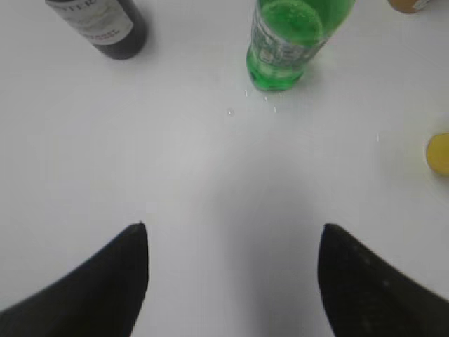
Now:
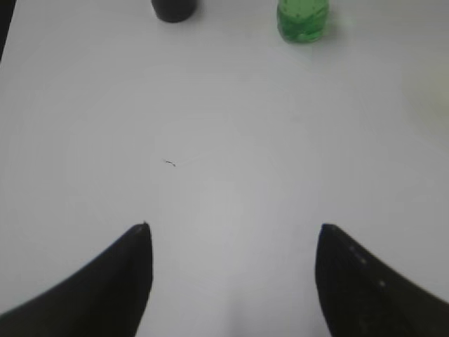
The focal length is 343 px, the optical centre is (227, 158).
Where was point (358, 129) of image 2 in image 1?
[329, 199]
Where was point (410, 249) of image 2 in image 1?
hidden
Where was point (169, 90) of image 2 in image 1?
[130, 154]
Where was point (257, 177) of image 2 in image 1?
[230, 255]
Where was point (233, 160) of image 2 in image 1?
[206, 237]
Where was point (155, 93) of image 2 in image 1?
[115, 159]
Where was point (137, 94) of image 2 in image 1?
[96, 160]
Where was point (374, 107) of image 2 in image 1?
[347, 173]
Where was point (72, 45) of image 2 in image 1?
[6, 93]
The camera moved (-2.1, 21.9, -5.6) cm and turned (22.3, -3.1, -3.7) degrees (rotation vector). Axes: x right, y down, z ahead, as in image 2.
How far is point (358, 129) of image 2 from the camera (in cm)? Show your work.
Match in image 1: (329, 199)
Lens distortion: small
Corrected for the turn = (329, 199) rotated by (-22.3, 3.1, 3.7) degrees = (358, 360)
Disparity in y = 360 - 129 = 231 px
Pixels from centre = 360 - 158 = 202 px
Depth = (focal length * move down - pixels from centre * move ahead) / disparity = (343 * 21.9 - 202 * (-5.6)) / 231 = (7511.7 - (-1131.2)) / 231 = 8642.9 / 231 = 37.4 cm
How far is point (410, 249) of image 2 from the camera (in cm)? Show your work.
Match in image 1: hidden, so can't triangulate
Estimated depth: about 31.8 cm
